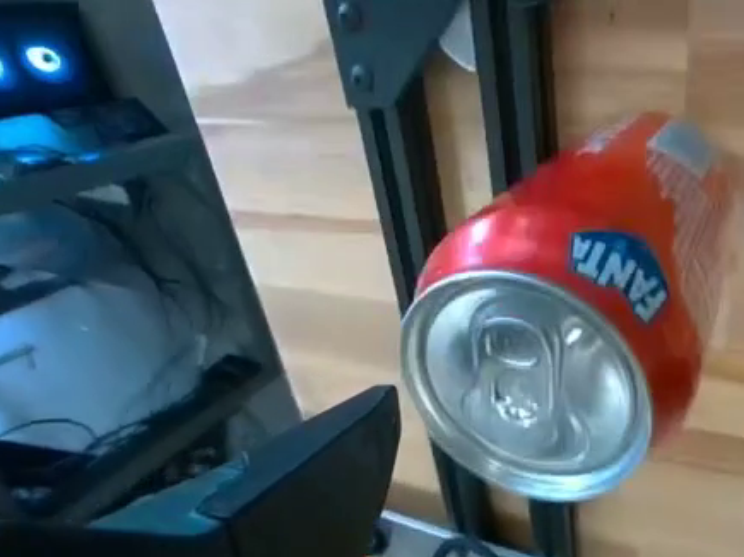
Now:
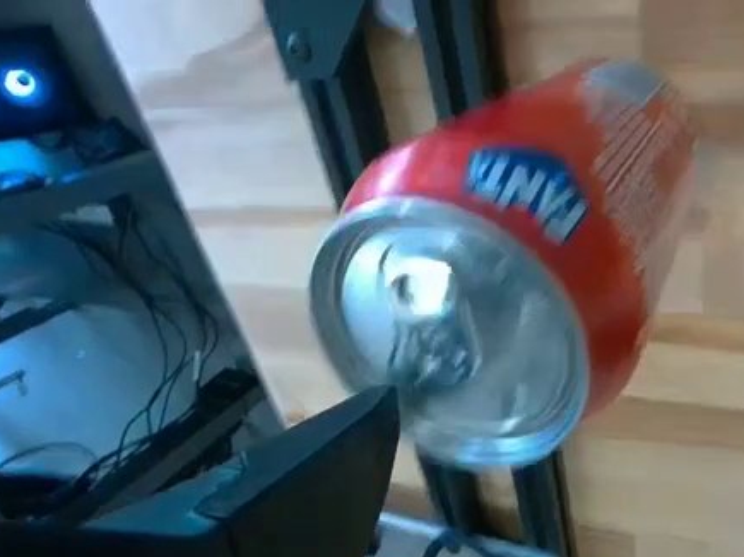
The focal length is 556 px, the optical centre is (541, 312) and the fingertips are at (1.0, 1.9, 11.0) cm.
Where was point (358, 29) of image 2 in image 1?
[419, 66]
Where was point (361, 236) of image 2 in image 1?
[455, 295]
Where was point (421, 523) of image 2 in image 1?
[432, 527]
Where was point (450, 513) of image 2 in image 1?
[462, 519]
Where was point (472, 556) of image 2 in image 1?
out of view
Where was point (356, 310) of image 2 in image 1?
[439, 356]
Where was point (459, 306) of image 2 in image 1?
[539, 364]
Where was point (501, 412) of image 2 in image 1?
[565, 448]
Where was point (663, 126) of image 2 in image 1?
[715, 196]
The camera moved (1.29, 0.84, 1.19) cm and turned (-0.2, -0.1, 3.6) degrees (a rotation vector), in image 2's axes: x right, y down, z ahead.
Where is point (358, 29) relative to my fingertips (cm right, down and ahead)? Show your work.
In image 1: (419, 66)
Lens distortion: small
With the camera's turn undone = (419, 66) rotated by (0.2, 0.1, -3.6) degrees = (405, 72)
Parallax in x = 405 − 358 = 47 px
Pixels from centre = 405 − 541 = -136 px
Depth = (focal length × move right − pixels from centre × move ahead) ÷ parallax = (556 × 1.29 − (-136) × 1.19) ÷ 47 = (717.24 − (-161.84)) ÷ 47 = 879.08 ÷ 47 = 18.7 cm
Right of the camera = (x − centre x) × depth ÷ focal length = (358 − 541) × 18.7 ÷ 556 = -6.2 cm
Down from the camera = (y − centre y) × depth ÷ focal length = (29 − 312) × 18.7 ÷ 556 = -9.5 cm
From the fingertips = (right, down, depth) − fingertips = (-6.2, -9.5, 18.7) − (1.0, 1.9, 11.0) = (-7.2, -11.4, 7.7) cm
Would closing now pinch that exact spot? no
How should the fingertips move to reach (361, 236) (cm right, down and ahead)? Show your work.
In image 1: (455, 295)
Lens distortion: small
With the camera's turn undone = (455, 295) rotated by (0.2, 0.1, -3.6) degrees = (455, 298)
Parallax in x = 455 − 361 = 94 px
Pixels from centre = 455 − 541 = -86 px
Depth = (focal length × move right − pixels from centre × move ahead) ÷ parallax = (556 × 1.29 − (-86) × 1.19) ÷ 94 = (717.24 − (-102.34)) ÷ 94 = 819.58 ÷ 94 = 8.7 cm
Right of the camera = (x − centre x) × depth ÷ focal length = (361 − 541) × 8.7 ÷ 556 = -2.8 cm
Down from the camera = (y − centre y) × depth ÷ focal length = (236 − 312) × 8.7 ÷ 556 = -1.2 cm
From the fingertips = (right, down, depth) − fingertips = (-2.8, -1.2, 8.7) − (1.0, 1.9, 11.0) = (-3.8, -3.1, -2.3) cm
Would closing now pinch that exact spot? no
